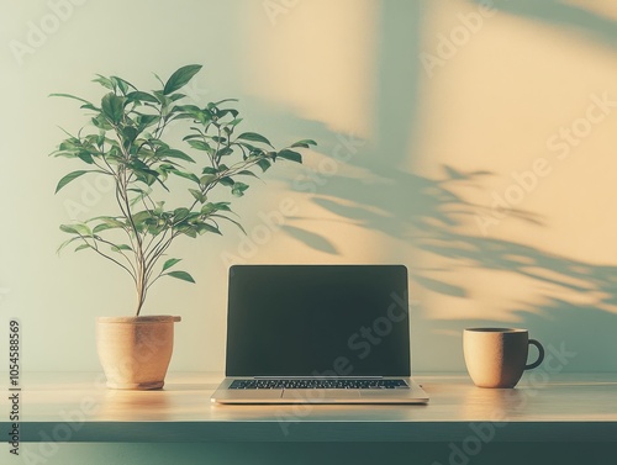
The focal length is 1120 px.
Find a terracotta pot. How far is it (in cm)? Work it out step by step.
Pixel: (135, 349)
Opposite edges: (101, 364), (179, 320)
Apparent size = sqrt((179 - 101)^2 + (364 - 320)^2) = 90 px
True size ≈ 14.5 cm
Distance = focal length * true size / apparent size = 1120 * 14.5 / 90 = 180.4 cm
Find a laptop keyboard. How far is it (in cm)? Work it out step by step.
Pixel: (318, 384)
Opposite edges: (231, 384), (406, 384)
Apparent size = 406 - 231 = 175 px
True size ≈ 27.6 cm
Distance = focal length * true size / apparent size = 1120 * 27.6 / 175 = 176.6 cm
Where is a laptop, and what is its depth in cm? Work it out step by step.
Pixel: (317, 334)
Opposite edges: (228, 334), (409, 337)
Apparent size = sqrt((409 - 228)^2 + (337 - 334)^2) = 181 px
True size ≈ 30.2 cm
Distance = focal length * true size / apparent size = 1120 * 30.2 / 181 = 186.9 cm
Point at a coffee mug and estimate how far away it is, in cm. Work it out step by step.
Pixel: (497, 355)
Opposite edges: (465, 355), (543, 355)
Apparent size = 543 - 465 = 78 px
True size ≈ 12.5 cm
Distance = focal length * true size / apparent size = 1120 * 12.5 / 78 = 179.5 cm
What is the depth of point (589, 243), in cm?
204.8
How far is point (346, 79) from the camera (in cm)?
205.9
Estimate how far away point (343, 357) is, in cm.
186.1
